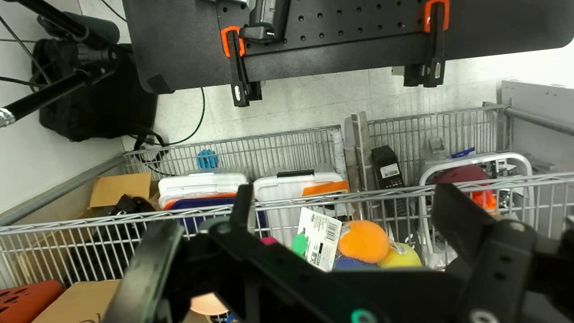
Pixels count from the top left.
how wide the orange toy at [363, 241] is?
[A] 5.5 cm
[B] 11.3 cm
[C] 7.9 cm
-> [C] 7.9 cm
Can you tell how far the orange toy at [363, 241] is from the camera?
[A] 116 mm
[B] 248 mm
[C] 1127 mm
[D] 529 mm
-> [D] 529 mm
